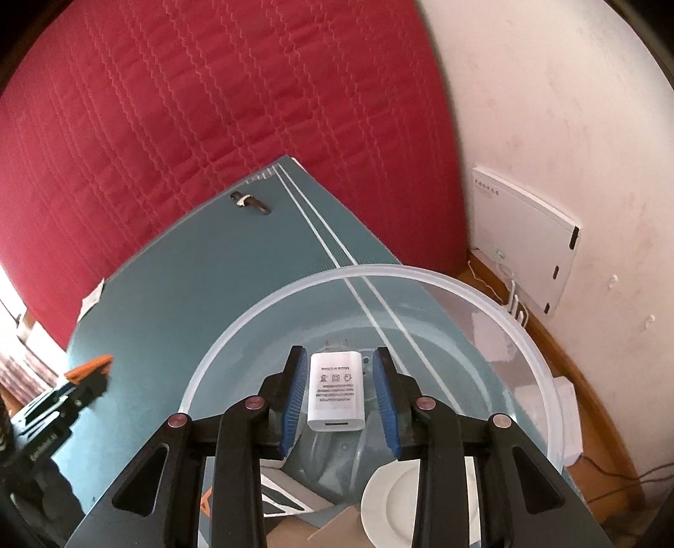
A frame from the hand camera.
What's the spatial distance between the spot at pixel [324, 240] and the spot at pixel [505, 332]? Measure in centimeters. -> 20.4
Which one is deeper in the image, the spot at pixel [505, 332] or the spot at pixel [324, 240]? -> spot at pixel [324, 240]
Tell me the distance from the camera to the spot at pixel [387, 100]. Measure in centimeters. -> 55.0
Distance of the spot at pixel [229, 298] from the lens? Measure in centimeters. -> 26.7
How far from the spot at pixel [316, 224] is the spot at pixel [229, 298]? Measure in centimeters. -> 13.4
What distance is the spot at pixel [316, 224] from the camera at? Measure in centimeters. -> 30.5
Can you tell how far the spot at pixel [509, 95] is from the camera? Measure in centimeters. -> 39.3
